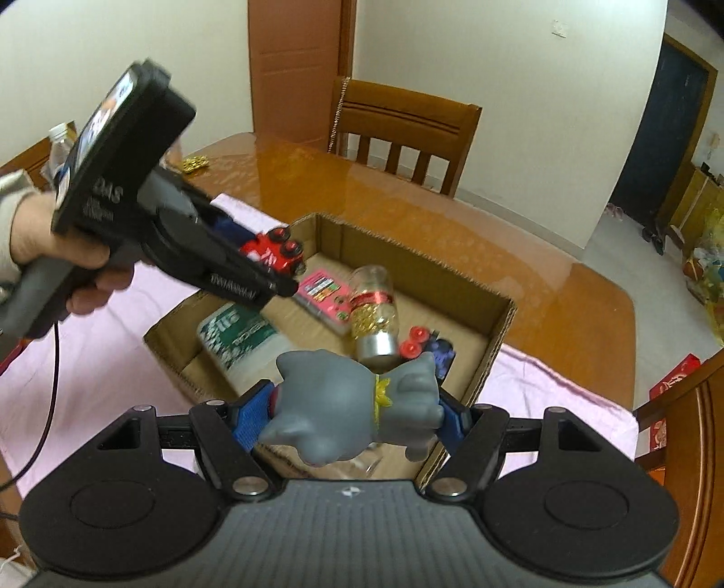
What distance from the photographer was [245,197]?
0.54 meters

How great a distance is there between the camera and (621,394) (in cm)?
32.0

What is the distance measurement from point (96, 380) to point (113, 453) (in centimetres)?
34.1

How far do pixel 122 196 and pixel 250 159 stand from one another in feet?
1.95

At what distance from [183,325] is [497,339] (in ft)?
0.94

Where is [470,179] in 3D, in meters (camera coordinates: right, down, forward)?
(0.765, -0.844, 1.957)

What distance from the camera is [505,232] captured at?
1.710ft

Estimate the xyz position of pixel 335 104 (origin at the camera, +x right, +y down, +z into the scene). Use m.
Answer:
(-0.044, -0.547, 0.771)

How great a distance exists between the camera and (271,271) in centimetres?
22.1

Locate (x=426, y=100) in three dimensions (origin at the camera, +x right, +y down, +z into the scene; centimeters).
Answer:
(18.1, -51.0, 68.5)

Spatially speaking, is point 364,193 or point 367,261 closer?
point 367,261

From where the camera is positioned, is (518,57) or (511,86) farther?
(511,86)

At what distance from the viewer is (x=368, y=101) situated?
29.37 inches

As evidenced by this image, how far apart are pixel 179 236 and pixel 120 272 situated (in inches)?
2.20

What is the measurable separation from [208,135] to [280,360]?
1565 mm

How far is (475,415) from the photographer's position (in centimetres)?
9.9

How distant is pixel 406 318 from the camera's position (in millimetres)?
368

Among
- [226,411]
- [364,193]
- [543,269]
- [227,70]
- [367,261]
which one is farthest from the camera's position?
[227,70]

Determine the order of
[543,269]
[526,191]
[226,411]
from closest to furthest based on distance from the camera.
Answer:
[226,411] → [543,269] → [526,191]

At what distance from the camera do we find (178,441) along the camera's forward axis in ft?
0.27

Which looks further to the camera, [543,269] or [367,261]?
[543,269]

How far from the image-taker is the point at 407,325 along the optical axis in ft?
1.19

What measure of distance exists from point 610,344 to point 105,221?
0.55m
